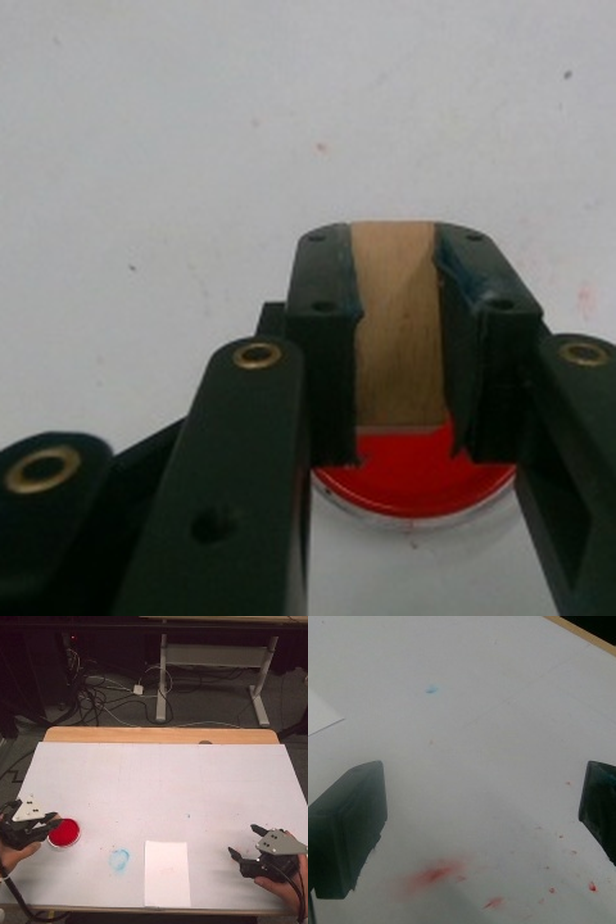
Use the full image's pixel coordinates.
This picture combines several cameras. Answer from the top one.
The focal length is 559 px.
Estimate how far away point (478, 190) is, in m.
0.195
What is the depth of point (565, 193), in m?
0.189
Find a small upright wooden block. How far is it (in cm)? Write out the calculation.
Pixel: (399, 329)
Edges: (397, 220), (403, 431)
Span in pixels = √((403 - 397)² + (431 - 220)²) = 211 px
Physical span ≈ 4.0 cm
Distance from the camera = focal length · physical span / span in pixels = 559 · 4.0 / 211 = 10.6 cm
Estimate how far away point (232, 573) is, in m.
0.047
